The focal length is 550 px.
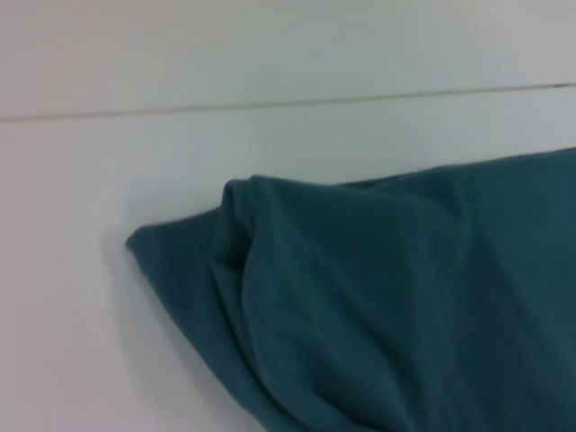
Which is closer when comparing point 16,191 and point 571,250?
point 16,191

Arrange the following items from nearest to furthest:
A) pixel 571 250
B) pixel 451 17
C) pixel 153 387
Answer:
pixel 153 387, pixel 571 250, pixel 451 17

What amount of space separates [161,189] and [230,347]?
90 mm

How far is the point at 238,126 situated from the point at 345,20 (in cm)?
14.1

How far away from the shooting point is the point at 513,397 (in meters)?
0.251

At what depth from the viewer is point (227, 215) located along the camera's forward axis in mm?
267

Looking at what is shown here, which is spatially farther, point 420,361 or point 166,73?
point 166,73

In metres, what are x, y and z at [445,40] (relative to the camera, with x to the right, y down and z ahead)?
(0.121, -0.133, 0.409)

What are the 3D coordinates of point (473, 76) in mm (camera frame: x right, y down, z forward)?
(136, -102, 391)

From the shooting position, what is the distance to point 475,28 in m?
0.427

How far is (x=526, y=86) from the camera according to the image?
39.8 centimetres

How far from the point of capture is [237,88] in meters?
0.328

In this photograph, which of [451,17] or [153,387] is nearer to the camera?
[153,387]

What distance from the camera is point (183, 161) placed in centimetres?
28.7

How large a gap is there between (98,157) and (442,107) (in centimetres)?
22.0

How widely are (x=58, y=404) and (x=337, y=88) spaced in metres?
0.240

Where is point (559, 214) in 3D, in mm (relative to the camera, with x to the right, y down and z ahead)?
(162, -3, 324)

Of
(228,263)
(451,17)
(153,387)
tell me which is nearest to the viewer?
(153,387)

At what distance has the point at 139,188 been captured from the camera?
0.271 m

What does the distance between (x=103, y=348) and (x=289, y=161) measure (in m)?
0.140

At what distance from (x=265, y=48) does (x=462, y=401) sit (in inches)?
9.40

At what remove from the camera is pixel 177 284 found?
0.243 meters

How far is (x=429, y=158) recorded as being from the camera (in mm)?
332
